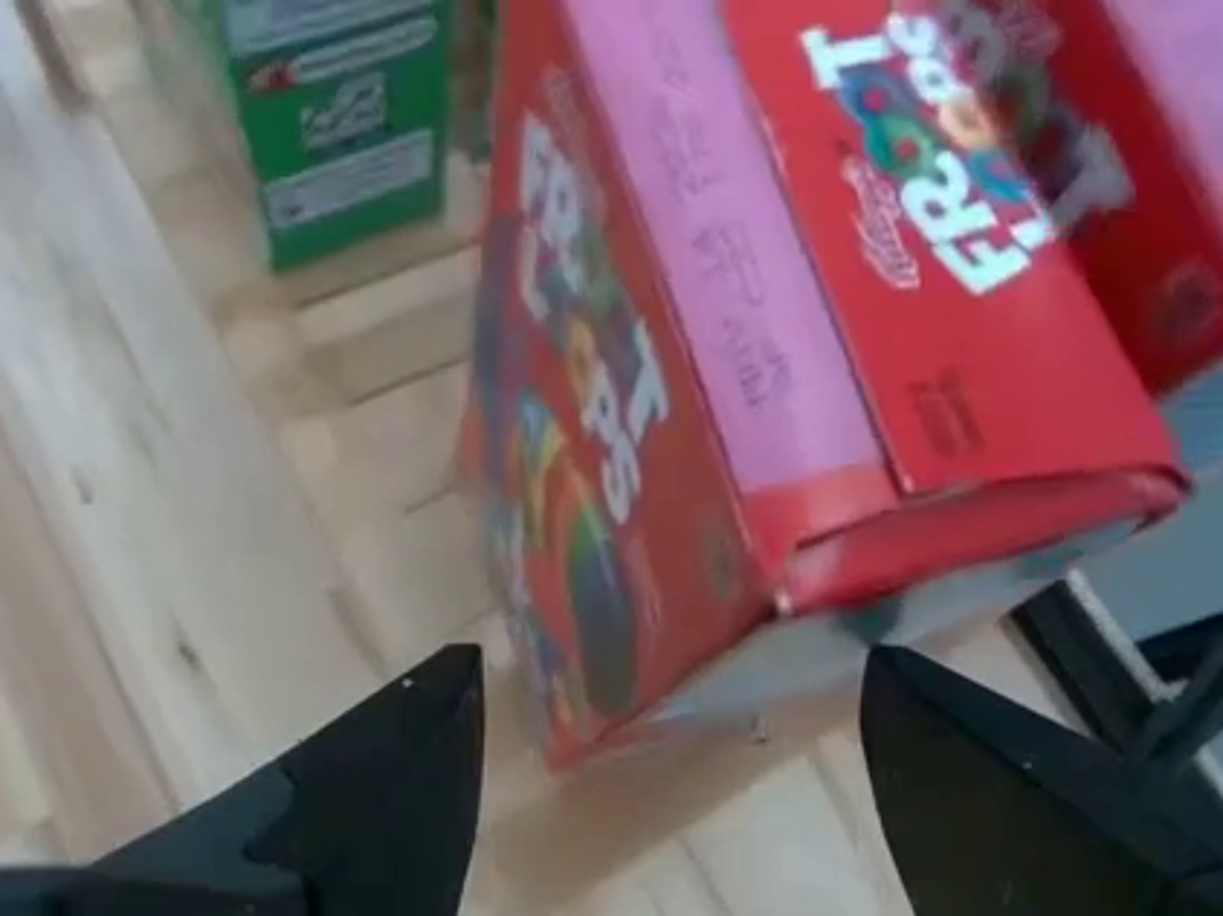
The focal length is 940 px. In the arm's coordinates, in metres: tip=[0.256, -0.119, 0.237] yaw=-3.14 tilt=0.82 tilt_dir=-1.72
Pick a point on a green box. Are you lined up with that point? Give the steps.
Green box: pixel (331, 68)
Where the gripper would land if lowered straight down: (679, 687)
Error right in the image: about -0.054 m
Error up in the image: about 0.110 m
Image right, in the arm's axes = (cos(yaw), sin(yaw)) = (cos(-3.14), sin(-3.14)) = (-1.000, -0.002)
Image up, in the arm's axes = (-sin(yaw), cos(yaw)) = (0.002, -1.000)
Move = error right * image right + error up * image up = -0.054 * (-1.000, -0.002) + 0.110 * (0.002, -1.000) = (0.054, -0.110) m
New position = tip + move = (0.256, -0.119) + (0.054, -0.110) = (0.310, -0.229) m
Distance to move = sqrt(0.054^2 + (-0.110)^2) = 0.123 m
Lined up (within 0.02 m)? 0.123 >= 0.02, so no
